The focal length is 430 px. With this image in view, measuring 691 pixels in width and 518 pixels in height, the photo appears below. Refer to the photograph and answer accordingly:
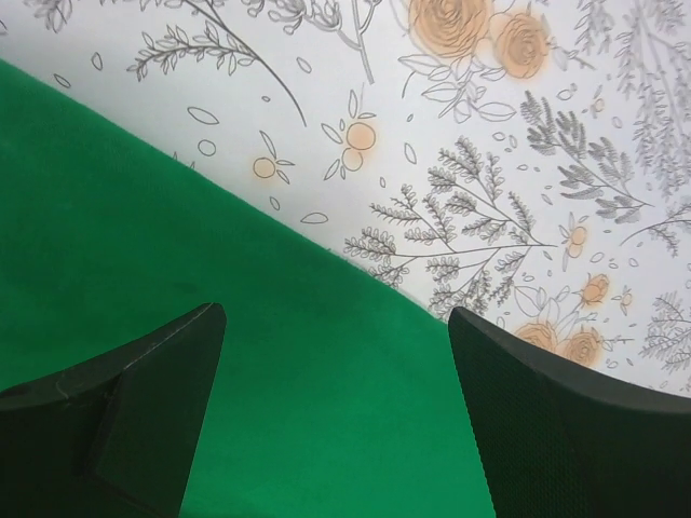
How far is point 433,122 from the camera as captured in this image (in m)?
0.184

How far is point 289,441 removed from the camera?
0.197m

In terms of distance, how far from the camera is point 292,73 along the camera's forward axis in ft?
0.525

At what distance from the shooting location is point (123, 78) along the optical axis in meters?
0.143

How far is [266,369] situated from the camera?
0.605 ft

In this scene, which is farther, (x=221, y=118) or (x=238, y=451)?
(x=238, y=451)

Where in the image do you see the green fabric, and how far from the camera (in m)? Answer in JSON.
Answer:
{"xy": [163, 271], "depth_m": 0.160}

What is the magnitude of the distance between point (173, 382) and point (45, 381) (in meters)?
0.031

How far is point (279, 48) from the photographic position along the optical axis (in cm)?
15.6

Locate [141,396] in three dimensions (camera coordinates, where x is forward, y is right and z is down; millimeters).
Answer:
(90, -42, 29)

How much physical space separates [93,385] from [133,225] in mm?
88

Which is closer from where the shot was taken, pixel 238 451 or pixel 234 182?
pixel 234 182

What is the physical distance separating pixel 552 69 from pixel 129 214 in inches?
7.74

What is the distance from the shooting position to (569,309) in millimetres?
240

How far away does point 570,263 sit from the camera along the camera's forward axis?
0.761ft

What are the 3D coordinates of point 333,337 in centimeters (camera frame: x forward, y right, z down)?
(19.1, -0.2, 3.3)

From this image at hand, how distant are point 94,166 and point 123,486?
4.15 inches

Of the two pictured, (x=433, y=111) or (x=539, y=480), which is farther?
(x=433, y=111)
